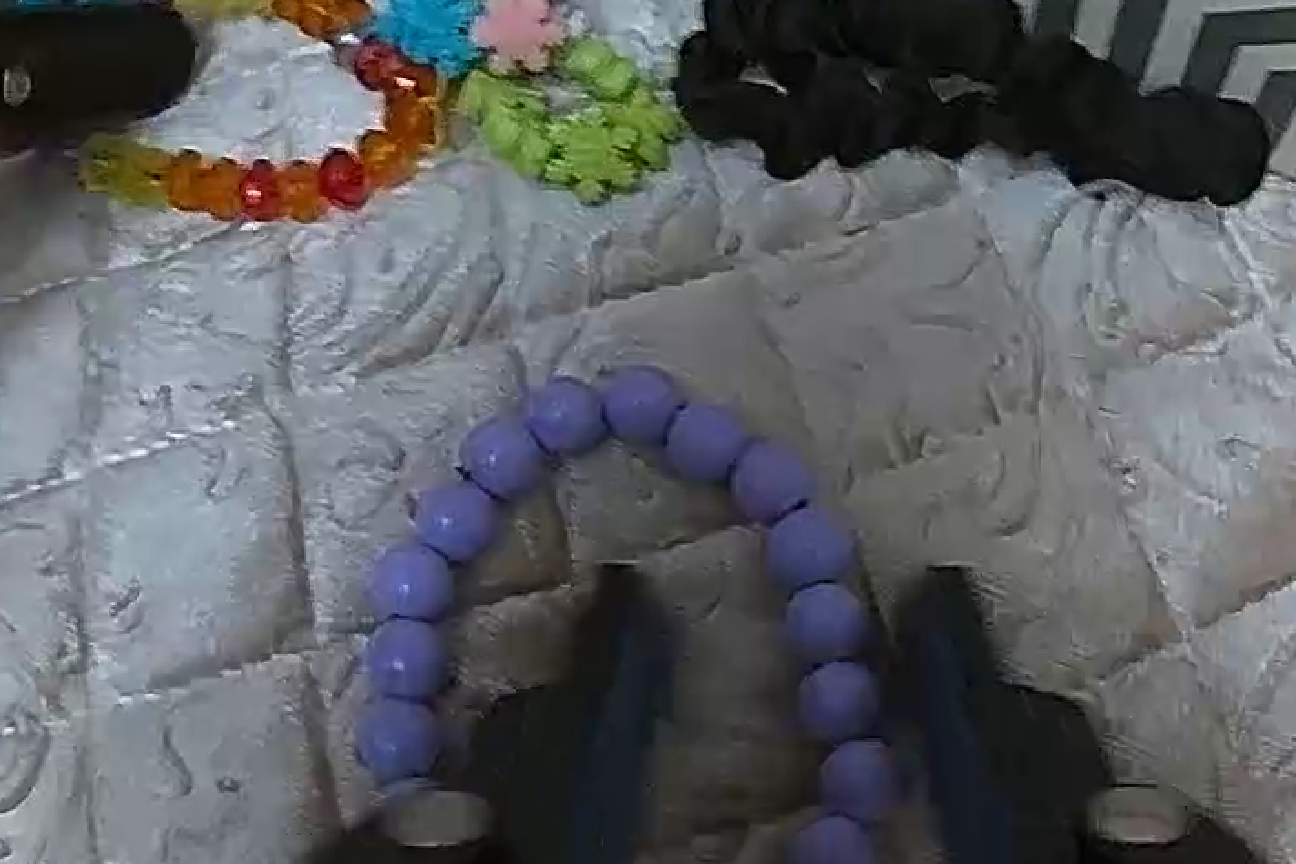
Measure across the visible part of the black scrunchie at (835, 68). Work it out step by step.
Actual size ≈ 7.3 cm
Opposite edges: (678, 64), (1191, 92)
Apparent size = sqrt((1191 - 678)^2 + (92 - 64)^2) = 514 px
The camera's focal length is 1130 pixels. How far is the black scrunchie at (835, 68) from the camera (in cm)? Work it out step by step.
Distance = focal length * actual size / apparent size = 1130 * 7.3 / 514 = 16.0 cm
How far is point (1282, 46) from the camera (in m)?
0.134
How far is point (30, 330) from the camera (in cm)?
14.7
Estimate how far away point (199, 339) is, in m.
0.145
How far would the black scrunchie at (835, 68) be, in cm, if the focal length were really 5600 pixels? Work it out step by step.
Distance = focal length * actual size / apparent size = 5600 * 7.3 / 514 = 79.5 cm
